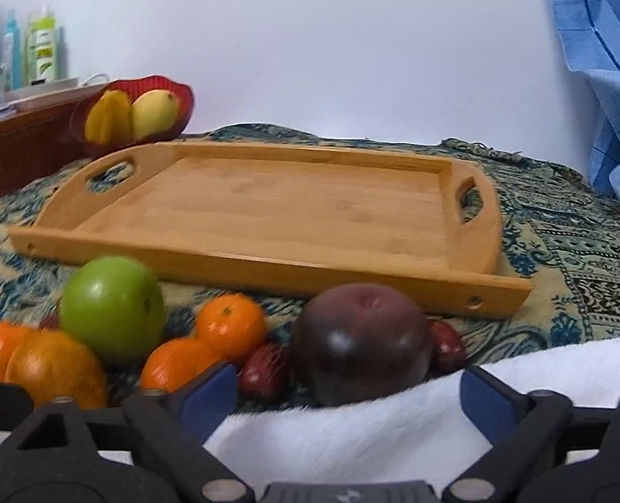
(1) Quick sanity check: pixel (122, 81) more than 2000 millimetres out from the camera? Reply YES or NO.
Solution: NO
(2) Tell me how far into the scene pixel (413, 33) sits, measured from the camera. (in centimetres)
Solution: Measured from the camera, pixel (413, 33) is 70.5 centimetres away.
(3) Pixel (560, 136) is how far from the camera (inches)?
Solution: In this image, the depth of pixel (560, 136) is roughly 28.3 inches.
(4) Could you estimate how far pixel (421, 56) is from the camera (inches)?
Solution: Pixel (421, 56) is at a depth of 28.3 inches.
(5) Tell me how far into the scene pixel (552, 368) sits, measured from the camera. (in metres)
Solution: Pixel (552, 368) has a depth from the camera of 0.173 metres.
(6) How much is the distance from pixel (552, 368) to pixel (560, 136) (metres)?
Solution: The actual distance between pixel (552, 368) and pixel (560, 136) is close to 0.726 metres.
